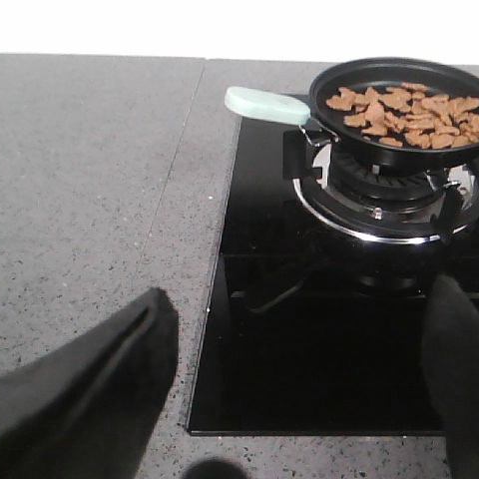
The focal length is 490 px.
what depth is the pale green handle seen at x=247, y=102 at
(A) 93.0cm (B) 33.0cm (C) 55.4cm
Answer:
B
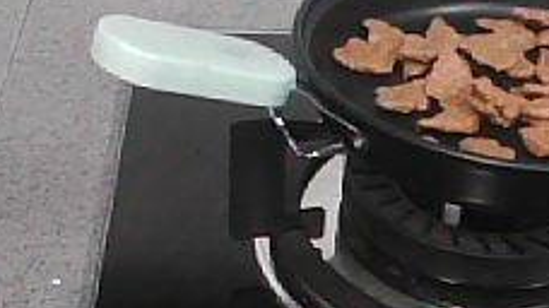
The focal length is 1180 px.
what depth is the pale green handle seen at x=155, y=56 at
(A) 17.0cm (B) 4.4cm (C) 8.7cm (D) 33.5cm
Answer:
D
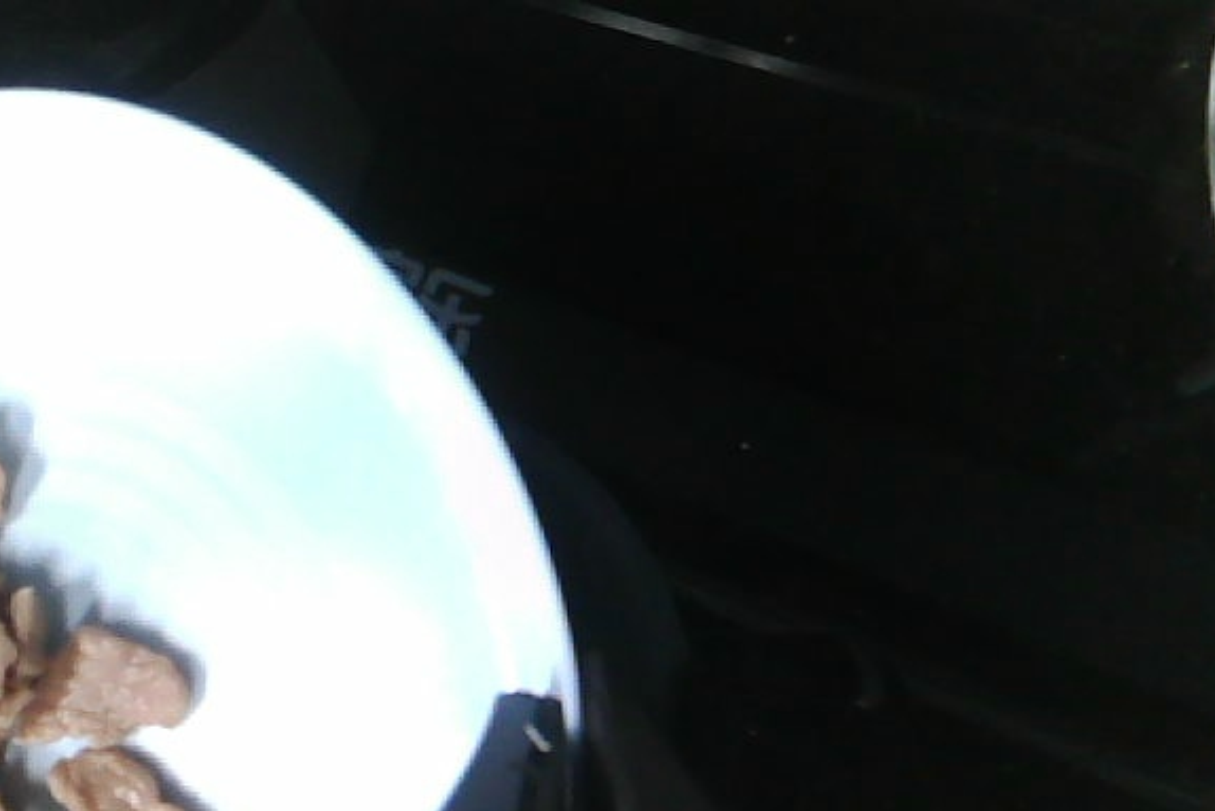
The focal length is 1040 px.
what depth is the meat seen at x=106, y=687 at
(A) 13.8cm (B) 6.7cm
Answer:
A
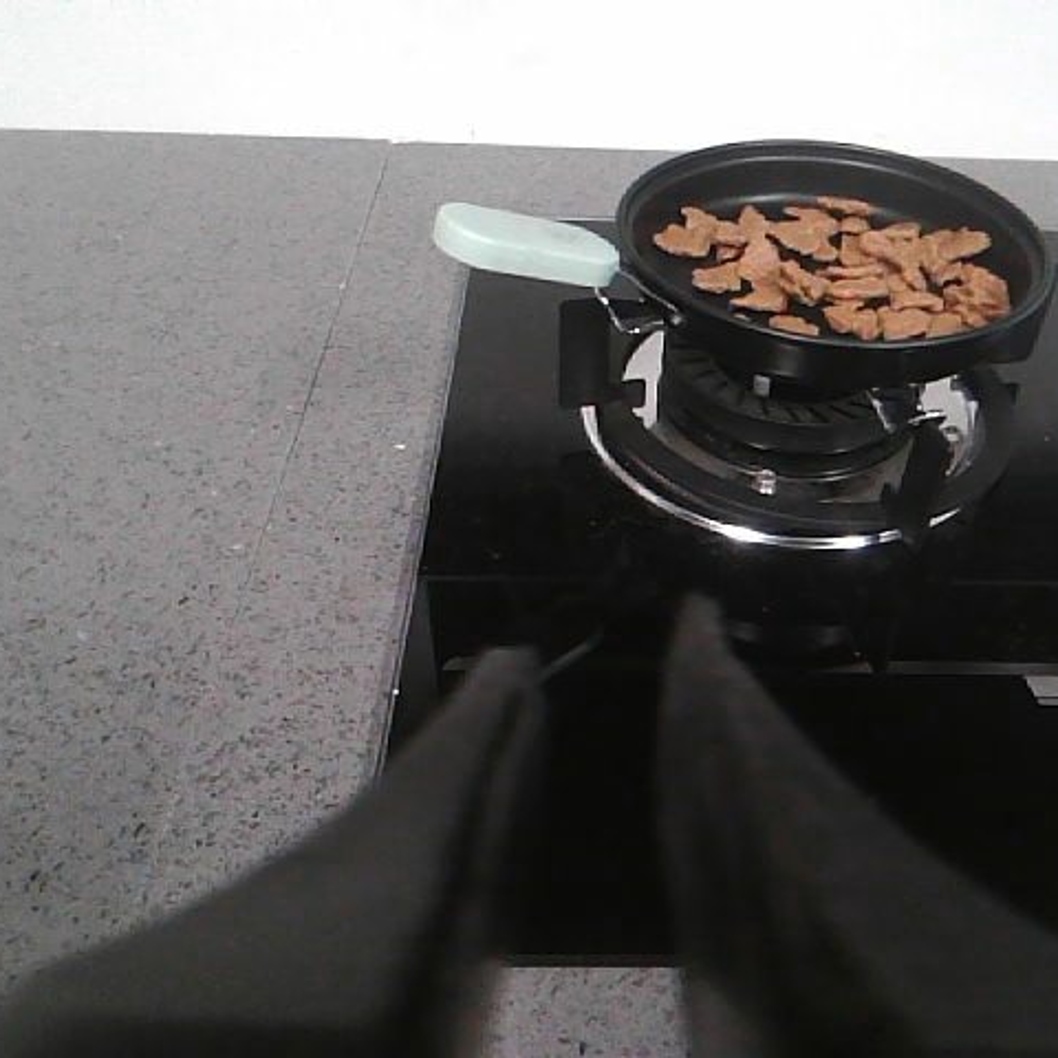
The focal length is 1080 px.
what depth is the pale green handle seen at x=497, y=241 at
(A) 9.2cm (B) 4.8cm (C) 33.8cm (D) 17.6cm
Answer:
C
